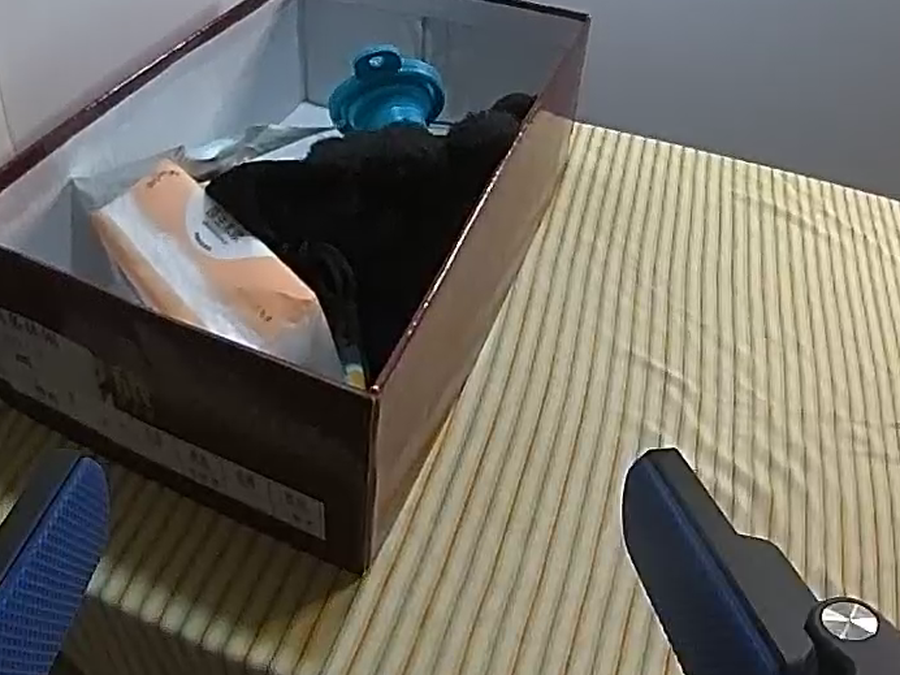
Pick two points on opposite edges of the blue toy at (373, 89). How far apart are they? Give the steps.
Physical size: about 5.8 cm
Edge pixels: (330, 94), (441, 82)
Apparent size = sqrt((441 - 330)^2 + (94 - 82)^2) = 112 px
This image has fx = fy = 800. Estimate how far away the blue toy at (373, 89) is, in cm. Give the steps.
Distance from the camera = focal length * physical size / apparent size = 800 * 5.8 / 112 = 41.4 cm
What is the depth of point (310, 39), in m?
0.515
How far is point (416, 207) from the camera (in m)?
0.302
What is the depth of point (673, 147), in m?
0.511
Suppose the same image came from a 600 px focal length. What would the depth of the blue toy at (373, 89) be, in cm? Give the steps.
Distance from the camera = focal length * physical size / apparent size = 600 * 5.8 / 112 = 31.1 cm
